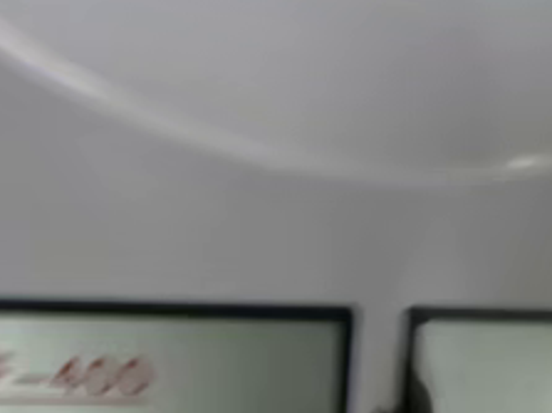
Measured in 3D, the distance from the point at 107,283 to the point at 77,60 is 3 centimetres.
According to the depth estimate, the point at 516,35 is 8 centimetres from the camera.
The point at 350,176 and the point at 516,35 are 2 centimetres apart.
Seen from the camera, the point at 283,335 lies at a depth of 9 centimetres.
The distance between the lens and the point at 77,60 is 8 centimetres.
